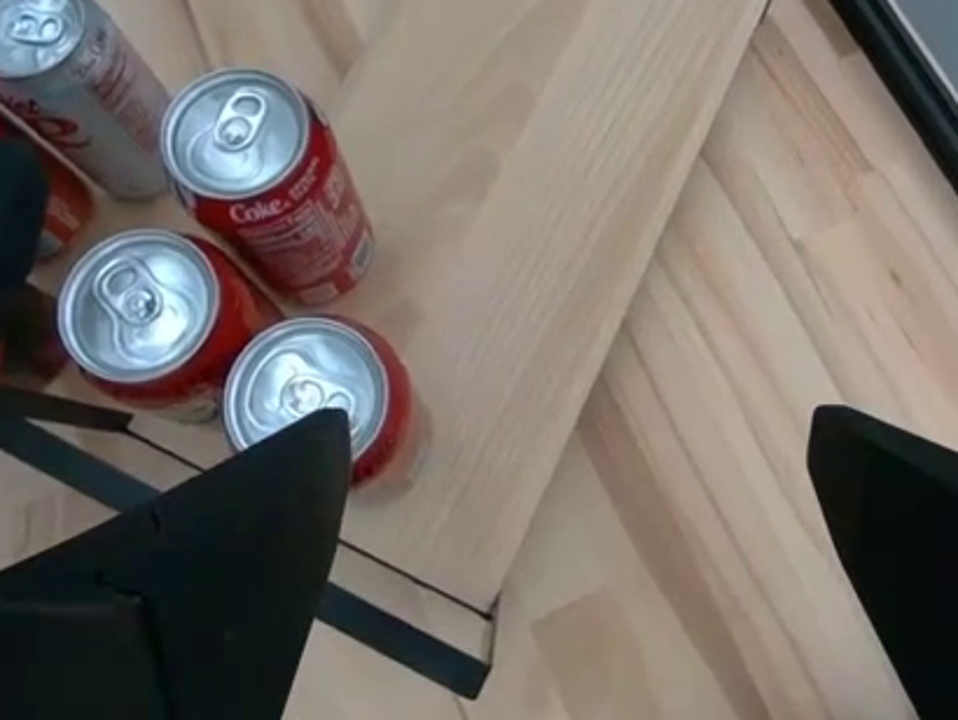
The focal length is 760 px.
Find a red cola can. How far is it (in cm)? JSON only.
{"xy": [162, 312], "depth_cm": 26.0}
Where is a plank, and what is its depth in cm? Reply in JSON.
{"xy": [526, 108], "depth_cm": 42.5}
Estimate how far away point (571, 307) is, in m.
0.393
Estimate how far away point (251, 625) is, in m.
0.076
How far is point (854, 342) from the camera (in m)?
0.436
